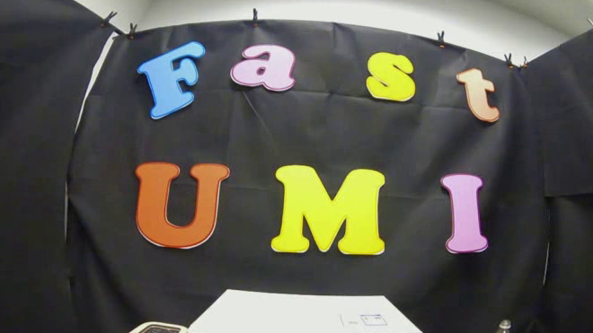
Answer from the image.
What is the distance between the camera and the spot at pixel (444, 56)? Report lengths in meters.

About 0.998 m from the camera.

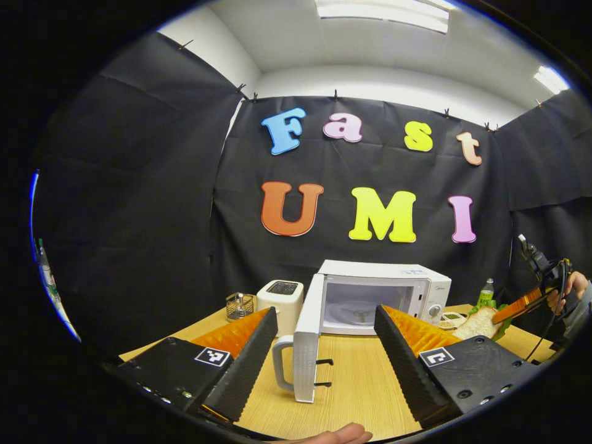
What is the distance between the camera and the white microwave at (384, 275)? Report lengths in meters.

About 0.487 m from the camera.

